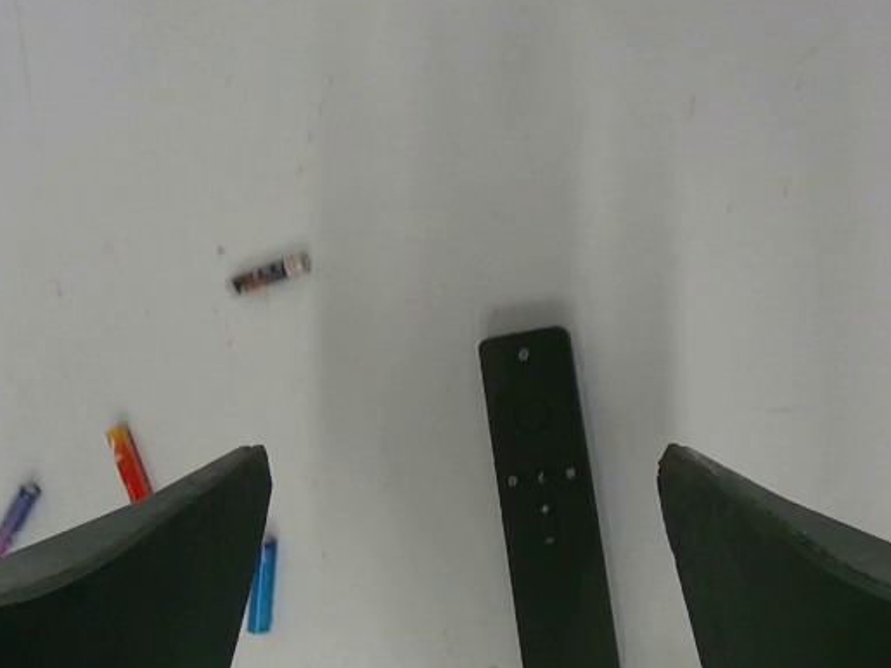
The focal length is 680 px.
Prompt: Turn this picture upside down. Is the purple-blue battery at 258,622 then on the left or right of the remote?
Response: right

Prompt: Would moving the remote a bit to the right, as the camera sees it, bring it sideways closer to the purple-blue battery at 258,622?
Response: no

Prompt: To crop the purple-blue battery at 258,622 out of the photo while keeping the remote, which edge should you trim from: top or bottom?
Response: bottom

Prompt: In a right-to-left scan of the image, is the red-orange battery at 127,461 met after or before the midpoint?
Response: after

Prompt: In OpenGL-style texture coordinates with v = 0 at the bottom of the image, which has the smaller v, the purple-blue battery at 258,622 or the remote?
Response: the purple-blue battery

